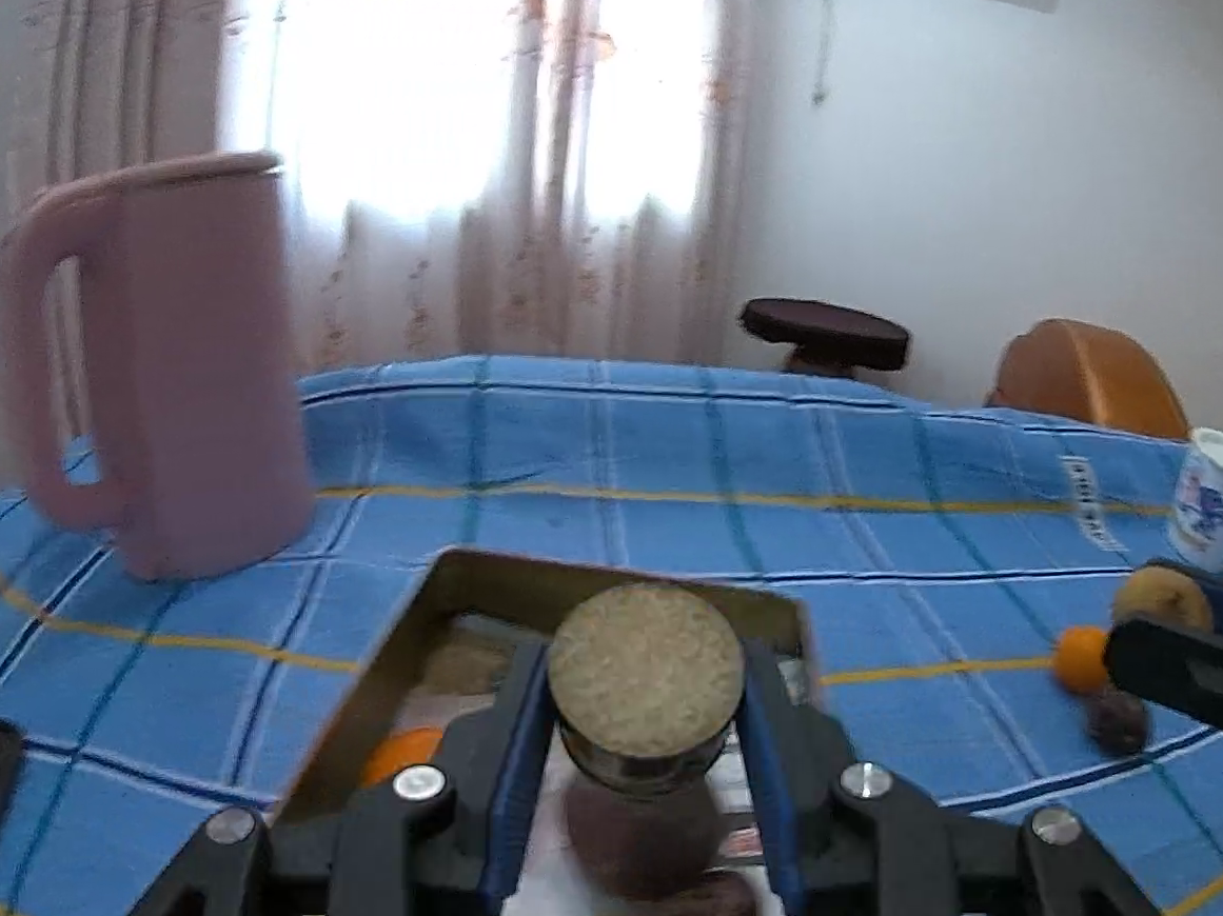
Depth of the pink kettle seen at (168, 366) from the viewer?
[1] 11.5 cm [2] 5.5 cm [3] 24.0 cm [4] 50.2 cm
3
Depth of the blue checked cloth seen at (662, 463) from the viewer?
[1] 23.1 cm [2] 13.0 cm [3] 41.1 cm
3
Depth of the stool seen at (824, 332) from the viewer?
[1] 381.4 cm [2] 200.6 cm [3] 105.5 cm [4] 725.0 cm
2
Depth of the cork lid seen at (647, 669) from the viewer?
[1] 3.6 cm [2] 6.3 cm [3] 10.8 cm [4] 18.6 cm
3
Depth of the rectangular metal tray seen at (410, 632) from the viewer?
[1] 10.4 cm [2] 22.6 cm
2
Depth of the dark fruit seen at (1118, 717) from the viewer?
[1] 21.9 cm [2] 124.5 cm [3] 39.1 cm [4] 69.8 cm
1
